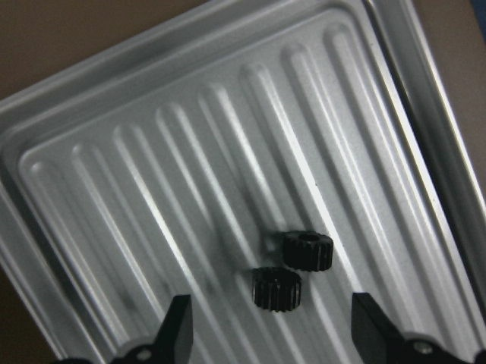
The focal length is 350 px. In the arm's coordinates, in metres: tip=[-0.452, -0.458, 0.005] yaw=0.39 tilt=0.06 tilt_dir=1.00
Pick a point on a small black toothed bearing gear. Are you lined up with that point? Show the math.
Small black toothed bearing gear: at (307, 249)
Going straight down, the gripper lands at: (270, 309)
Gap right in the image ≈ 0.014 m
Gap up in the image ≈ 0.030 m
Image right, in the arm's axes = (cos(yaw), sin(yaw)) = (cos(0.39), sin(0.39)) = (0.925, 0.380)
Image up, in the arm's axes = (-sin(yaw), cos(yaw)) = (-0.380, 0.925)
Move = gap right * image right + gap up * image up = 0.014 * (0.925, 0.380) + 0.030 * (-0.380, 0.925) = (0.002, 0.033) m
Target = tip + move = (-0.452, -0.458) + (0.002, 0.033) = (-0.450, -0.425) m
Distance to move = sqrt(0.002^2 + 0.033^2) = 0.033 m
Lined up (within 0.02 m)? 0.033 >= 0.02, so no
